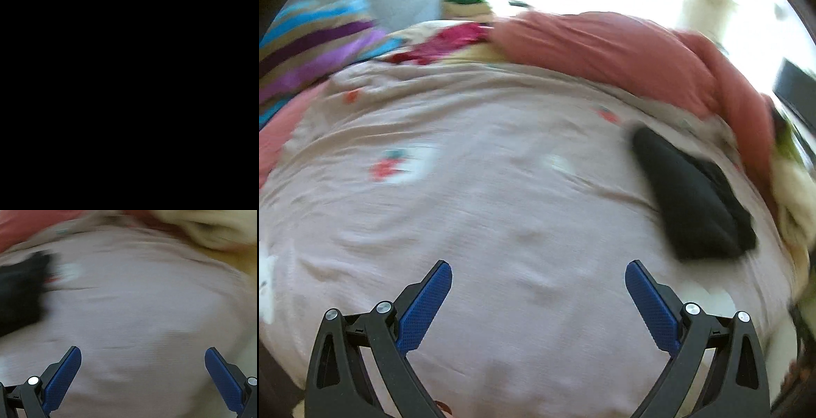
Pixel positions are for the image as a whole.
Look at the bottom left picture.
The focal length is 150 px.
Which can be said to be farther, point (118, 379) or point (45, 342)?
point (45, 342)

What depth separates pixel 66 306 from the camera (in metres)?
0.220

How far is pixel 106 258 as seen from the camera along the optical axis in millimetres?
323

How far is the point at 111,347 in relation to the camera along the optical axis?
167mm

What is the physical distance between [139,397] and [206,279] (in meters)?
0.222

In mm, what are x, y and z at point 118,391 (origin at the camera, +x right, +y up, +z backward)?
(-11, -76, -136)

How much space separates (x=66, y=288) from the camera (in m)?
0.259

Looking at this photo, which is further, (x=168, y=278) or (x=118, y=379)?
(x=168, y=278)

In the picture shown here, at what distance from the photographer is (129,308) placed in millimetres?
206

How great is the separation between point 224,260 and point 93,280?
12.65 inches

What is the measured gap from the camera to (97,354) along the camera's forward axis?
162 millimetres

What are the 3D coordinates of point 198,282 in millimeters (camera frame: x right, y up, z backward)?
(120, 55, -241)

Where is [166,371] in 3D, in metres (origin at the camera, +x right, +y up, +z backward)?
(0.038, -0.060, -0.147)

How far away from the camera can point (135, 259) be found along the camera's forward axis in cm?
31.0

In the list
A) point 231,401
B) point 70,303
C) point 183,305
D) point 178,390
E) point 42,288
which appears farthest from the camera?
point 42,288

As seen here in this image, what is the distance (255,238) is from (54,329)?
0.512m

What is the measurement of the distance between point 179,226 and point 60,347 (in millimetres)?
487

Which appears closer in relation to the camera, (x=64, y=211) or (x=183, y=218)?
(x=183, y=218)

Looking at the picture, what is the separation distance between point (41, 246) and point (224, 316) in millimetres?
581

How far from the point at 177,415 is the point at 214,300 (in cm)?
16.7

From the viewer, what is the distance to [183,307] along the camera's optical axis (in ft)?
0.653

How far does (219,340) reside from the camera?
0.170 m

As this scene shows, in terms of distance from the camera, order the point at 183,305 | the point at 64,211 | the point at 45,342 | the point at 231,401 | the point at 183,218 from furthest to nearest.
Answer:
the point at 64,211, the point at 183,218, the point at 183,305, the point at 45,342, the point at 231,401
